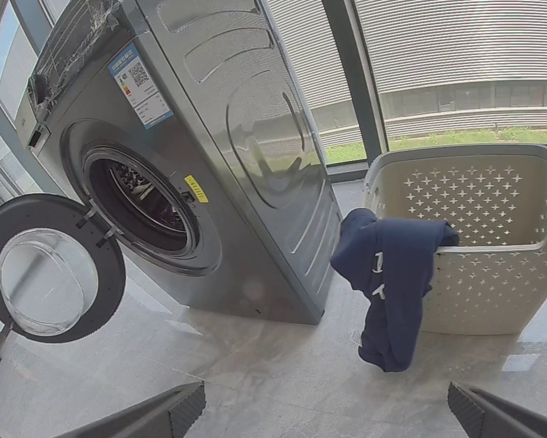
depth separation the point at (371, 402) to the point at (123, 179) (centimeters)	24.2
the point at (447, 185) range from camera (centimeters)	49.2
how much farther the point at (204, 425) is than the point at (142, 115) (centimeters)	21.7
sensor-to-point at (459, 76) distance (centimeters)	72.6
